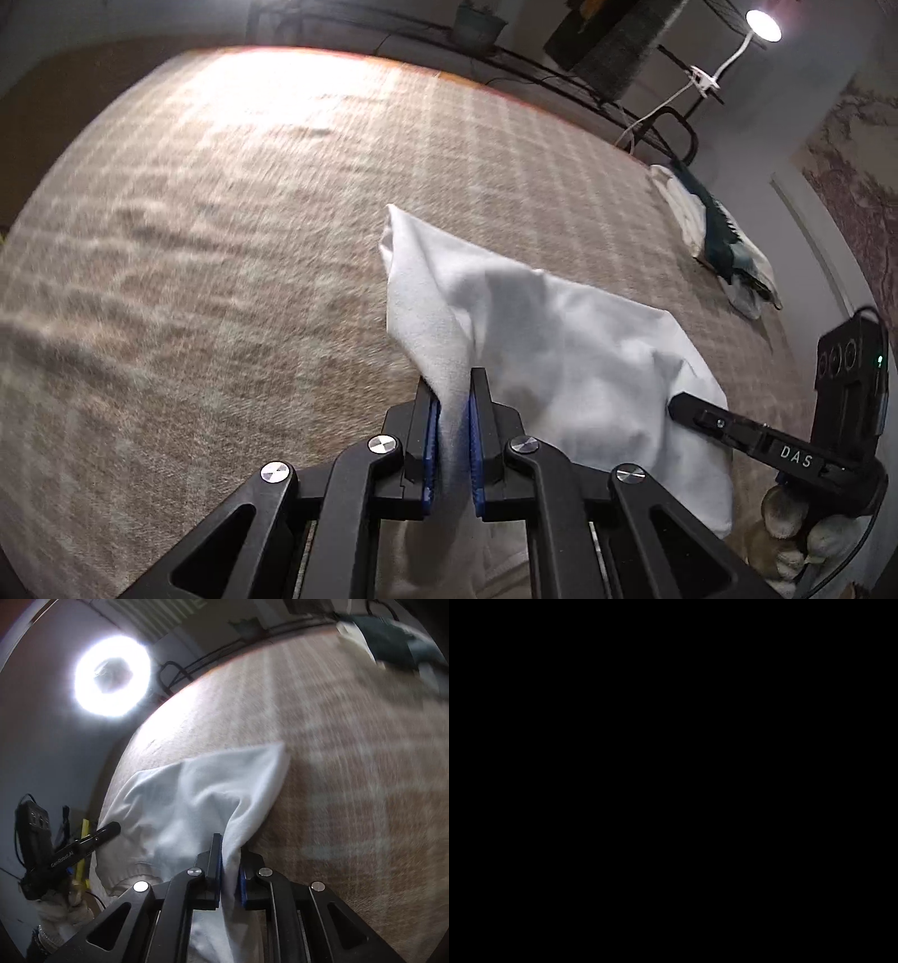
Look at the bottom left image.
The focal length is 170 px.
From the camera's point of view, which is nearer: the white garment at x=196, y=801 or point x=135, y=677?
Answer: The white garment at x=196, y=801.
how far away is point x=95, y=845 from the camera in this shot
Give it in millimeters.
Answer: ~160 millimeters.
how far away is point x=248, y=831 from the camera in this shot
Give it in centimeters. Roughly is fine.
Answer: ~11 centimeters.
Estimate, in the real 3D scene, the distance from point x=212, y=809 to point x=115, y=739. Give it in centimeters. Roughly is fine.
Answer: ~275 centimeters.
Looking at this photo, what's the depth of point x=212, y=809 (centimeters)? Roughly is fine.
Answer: ~15 centimeters.
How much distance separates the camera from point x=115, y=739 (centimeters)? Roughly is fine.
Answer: ~215 centimeters.
